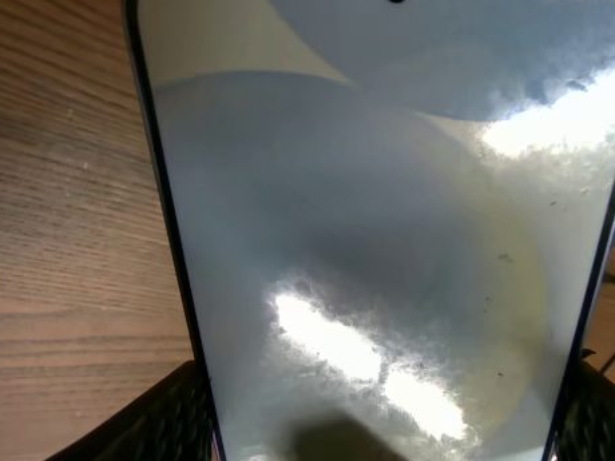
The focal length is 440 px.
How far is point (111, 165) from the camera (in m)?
0.186
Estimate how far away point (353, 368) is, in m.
0.086
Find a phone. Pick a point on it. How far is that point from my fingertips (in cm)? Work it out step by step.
Where the fingertips would meet: pixel (363, 387), depth ~ 9.5 cm
Phone: pixel (395, 130), depth ~ 6.7 cm
Ahead = object depth - fingertip depth = 6.7 - 9.5 = -2.8 cm
Right of the fingertips ~ 0.5 cm
Down from the fingertips ~ -5.0 cm
Straight-line distance = sqrt(ahead**2 + right**2 + down**2) = sqrt((-2.8)**2 + 0.5**2 + (-5.0)**2) = 5.8 cm
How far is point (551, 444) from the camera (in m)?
0.092
